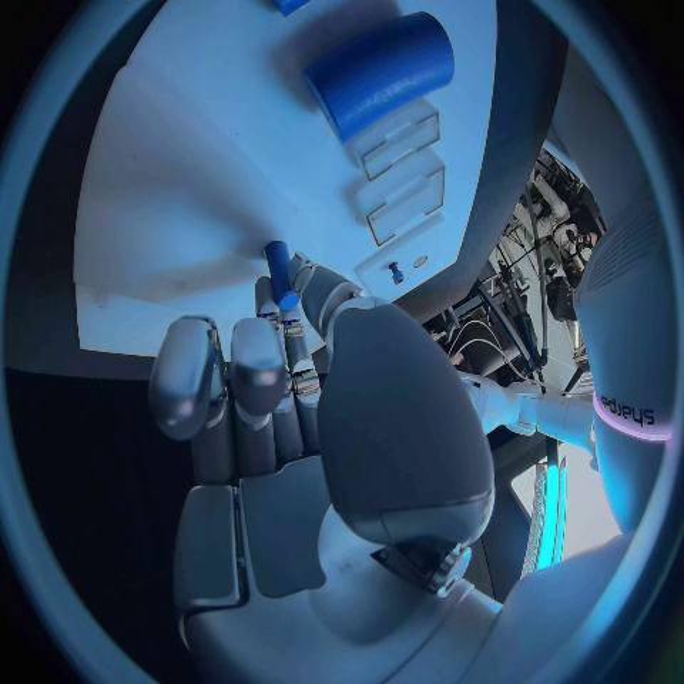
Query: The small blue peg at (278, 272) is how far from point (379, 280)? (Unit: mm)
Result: 158 mm
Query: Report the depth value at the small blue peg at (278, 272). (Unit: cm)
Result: 11.8 cm
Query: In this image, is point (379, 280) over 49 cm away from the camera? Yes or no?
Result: no
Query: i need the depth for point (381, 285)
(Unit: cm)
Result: 25.8 cm
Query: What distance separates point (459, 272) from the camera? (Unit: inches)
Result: 14.9 in
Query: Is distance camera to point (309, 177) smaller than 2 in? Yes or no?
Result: no
